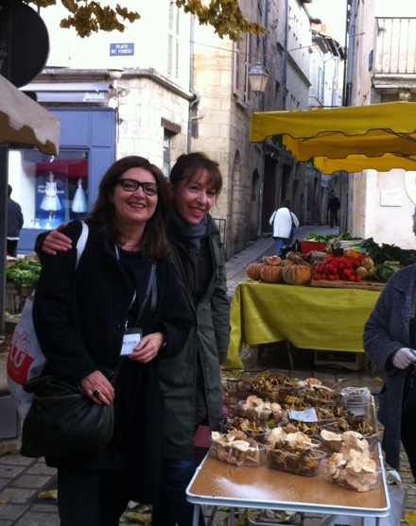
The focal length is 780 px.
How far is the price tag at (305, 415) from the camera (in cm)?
333.8
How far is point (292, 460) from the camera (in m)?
2.795
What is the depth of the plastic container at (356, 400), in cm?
363.3
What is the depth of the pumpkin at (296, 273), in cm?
789.1
